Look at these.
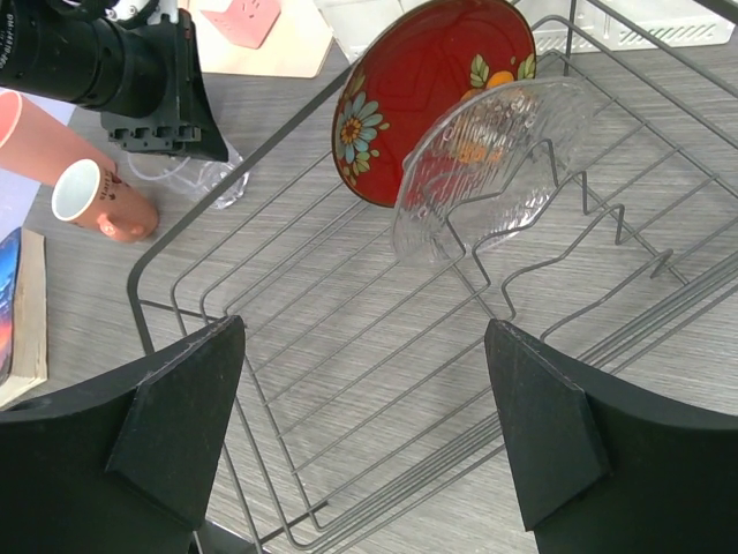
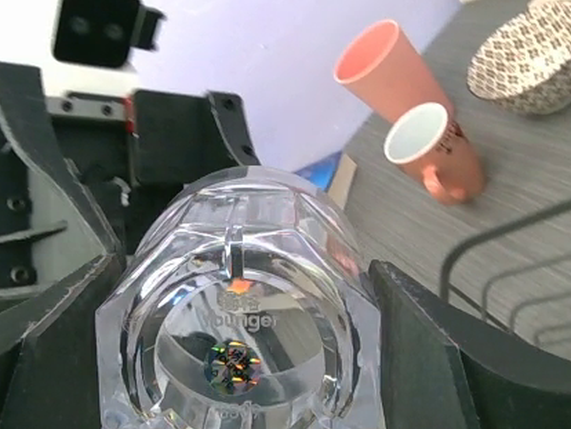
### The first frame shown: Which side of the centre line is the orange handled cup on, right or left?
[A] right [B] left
B

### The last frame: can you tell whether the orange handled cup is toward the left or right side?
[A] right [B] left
A

